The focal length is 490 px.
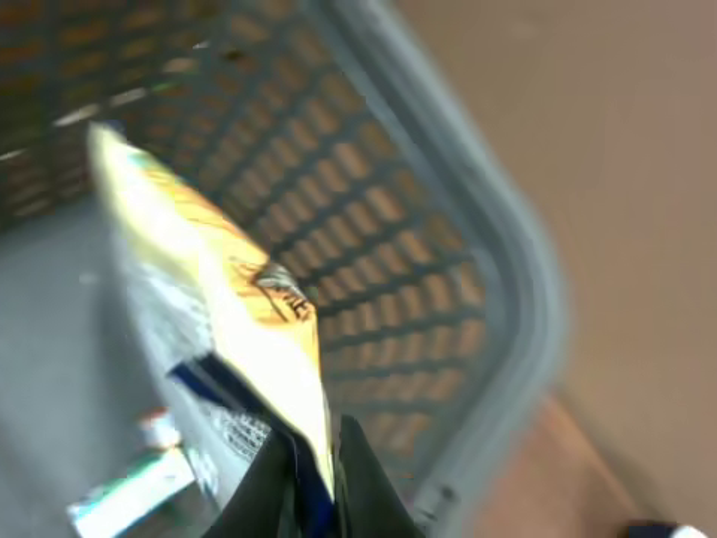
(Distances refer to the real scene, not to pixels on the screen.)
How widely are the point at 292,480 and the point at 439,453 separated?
0.521 ft

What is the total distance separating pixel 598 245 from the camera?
0.539m

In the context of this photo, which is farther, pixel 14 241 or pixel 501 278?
pixel 14 241

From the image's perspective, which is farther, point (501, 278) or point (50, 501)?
point (50, 501)

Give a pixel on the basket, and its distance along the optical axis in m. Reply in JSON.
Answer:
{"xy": [508, 305], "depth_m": 0.277}

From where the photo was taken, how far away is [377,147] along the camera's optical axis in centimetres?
29.4

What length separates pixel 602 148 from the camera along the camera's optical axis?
0.479m

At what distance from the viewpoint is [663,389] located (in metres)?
0.598

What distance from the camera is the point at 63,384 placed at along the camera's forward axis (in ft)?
1.107

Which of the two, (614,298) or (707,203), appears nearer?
(707,203)

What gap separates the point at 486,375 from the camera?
24.9 centimetres

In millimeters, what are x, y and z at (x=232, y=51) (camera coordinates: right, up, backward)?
(-81, 139, -303)

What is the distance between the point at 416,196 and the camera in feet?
0.972

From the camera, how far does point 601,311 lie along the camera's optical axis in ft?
1.916

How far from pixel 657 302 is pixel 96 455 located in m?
0.555

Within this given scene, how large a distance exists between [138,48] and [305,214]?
0.152 m

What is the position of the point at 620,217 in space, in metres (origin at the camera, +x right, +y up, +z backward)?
(0.262, 0.052, -0.508)

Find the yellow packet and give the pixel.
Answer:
(232, 292)

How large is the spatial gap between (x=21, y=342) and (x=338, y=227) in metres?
0.244
